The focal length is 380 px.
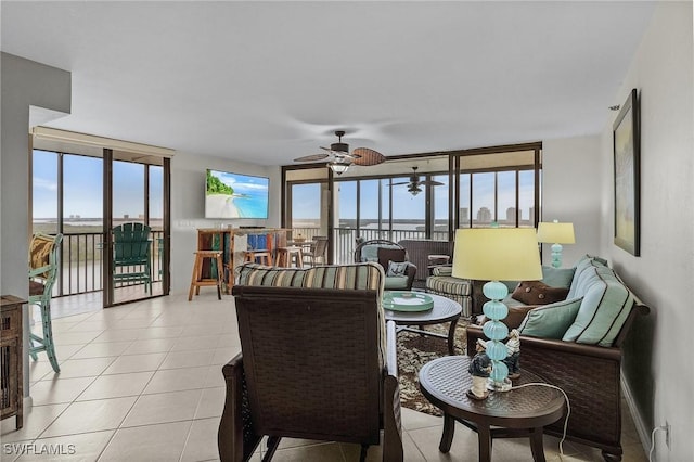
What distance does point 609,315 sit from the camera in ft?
6.09

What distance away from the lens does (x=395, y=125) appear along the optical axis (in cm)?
431

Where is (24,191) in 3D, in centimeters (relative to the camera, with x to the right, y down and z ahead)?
(-213, -26, 249)

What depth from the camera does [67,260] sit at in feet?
21.0

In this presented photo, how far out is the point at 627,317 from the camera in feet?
6.05

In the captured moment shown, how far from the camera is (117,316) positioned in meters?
4.71

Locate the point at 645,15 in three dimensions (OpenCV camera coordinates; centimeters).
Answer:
(159, -115, 201)

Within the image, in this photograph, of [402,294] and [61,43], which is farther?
[402,294]

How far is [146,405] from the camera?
2471 mm

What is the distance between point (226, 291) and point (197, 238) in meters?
0.96

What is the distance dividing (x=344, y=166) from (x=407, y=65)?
1914 mm

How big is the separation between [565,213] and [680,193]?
392cm

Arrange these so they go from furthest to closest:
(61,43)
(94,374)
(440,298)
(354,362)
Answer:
1. (440,298)
2. (94,374)
3. (61,43)
4. (354,362)

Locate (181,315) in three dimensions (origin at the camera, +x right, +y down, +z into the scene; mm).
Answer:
(-2099, 1067, 4789)

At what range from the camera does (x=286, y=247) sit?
680cm

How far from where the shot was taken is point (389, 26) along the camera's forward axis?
6.92ft

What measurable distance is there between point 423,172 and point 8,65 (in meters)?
6.57

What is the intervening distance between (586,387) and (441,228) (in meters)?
6.09

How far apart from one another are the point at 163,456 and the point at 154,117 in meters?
3.31

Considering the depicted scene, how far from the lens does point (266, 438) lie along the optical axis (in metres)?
2.12

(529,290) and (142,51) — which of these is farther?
(529,290)

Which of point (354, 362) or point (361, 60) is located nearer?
point (354, 362)

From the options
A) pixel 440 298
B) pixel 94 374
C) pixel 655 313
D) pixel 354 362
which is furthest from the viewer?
pixel 440 298
